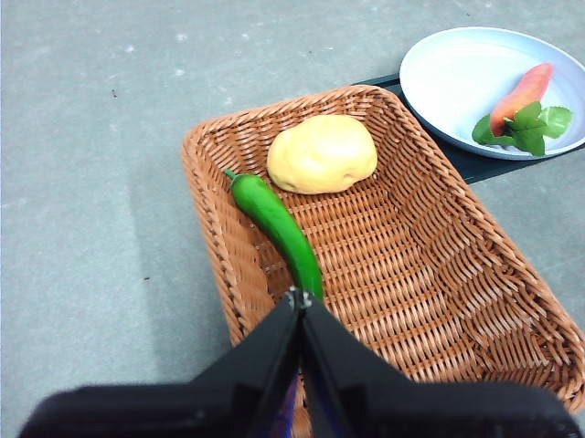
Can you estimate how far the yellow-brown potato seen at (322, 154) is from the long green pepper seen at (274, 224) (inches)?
~2.6 inches
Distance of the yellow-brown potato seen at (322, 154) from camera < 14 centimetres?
no
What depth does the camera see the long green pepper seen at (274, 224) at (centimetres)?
~32.3 centimetres
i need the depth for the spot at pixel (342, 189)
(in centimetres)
~35.1 centimetres
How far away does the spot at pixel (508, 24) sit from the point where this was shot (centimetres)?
~55.8 centimetres
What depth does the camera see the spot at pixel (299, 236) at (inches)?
~12.4 inches
